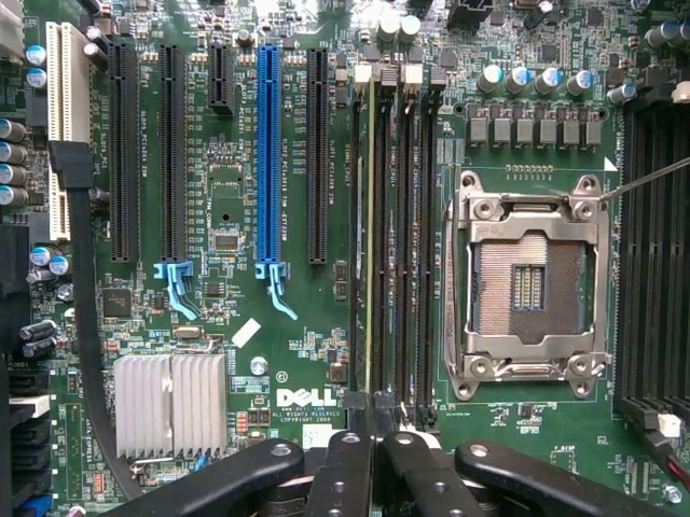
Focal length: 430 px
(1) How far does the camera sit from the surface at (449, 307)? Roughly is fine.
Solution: 19 centimeters
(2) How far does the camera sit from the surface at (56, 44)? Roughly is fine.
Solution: 17 centimeters
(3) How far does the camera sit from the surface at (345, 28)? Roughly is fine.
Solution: 19 centimeters
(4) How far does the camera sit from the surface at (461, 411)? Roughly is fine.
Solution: 20 centimeters
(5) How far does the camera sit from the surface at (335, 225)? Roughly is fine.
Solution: 19 centimeters
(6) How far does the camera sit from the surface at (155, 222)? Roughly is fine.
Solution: 19 centimeters
